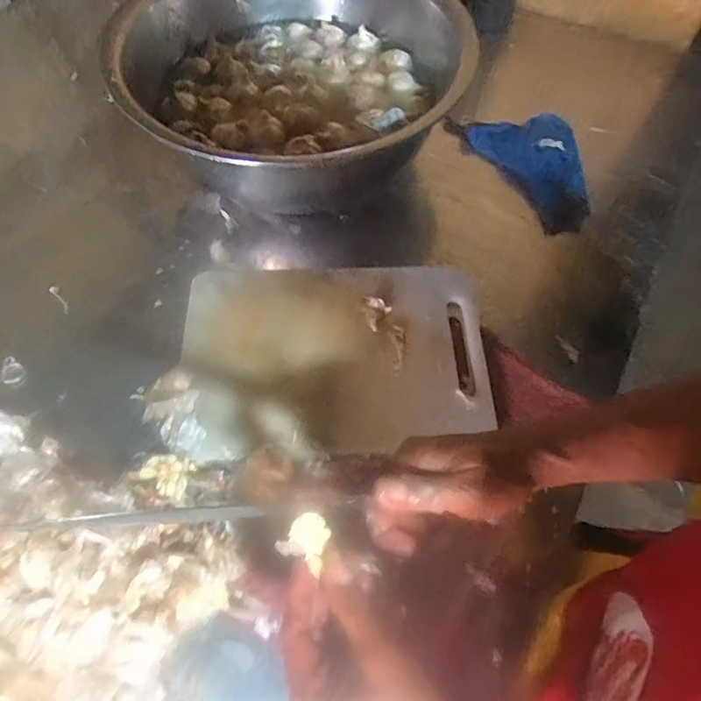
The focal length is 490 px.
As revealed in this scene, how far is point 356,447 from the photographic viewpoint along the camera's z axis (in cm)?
51.1

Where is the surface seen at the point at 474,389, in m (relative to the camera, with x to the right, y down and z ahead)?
(0.138, 0.043, 0.541)

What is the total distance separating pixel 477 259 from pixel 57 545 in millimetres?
552

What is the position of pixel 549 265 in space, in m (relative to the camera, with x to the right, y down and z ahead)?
(0.258, -0.111, 0.628)

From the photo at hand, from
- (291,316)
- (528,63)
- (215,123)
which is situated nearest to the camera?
(291,316)

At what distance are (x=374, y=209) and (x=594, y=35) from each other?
1.978 ft

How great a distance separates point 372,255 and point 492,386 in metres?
0.252

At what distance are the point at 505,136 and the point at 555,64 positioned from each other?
289 mm

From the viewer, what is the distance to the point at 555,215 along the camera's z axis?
66.5cm

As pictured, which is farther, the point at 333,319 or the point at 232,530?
the point at 333,319

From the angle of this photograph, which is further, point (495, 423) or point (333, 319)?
point (333, 319)

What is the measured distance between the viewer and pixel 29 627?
37.1 cm

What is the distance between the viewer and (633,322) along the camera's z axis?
60.7cm

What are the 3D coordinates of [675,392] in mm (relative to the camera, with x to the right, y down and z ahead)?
(232, 30, 346)

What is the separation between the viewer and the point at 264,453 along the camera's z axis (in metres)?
0.467

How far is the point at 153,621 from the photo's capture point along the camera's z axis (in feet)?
1.321

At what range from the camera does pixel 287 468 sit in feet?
1.515

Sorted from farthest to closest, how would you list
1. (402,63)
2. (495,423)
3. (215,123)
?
1. (402,63)
2. (215,123)
3. (495,423)

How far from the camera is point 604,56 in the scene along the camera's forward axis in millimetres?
873

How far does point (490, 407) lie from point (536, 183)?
1.177 ft

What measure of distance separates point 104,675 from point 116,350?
325mm

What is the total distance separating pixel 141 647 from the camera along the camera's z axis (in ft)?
1.298

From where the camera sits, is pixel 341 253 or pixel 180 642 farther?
pixel 341 253
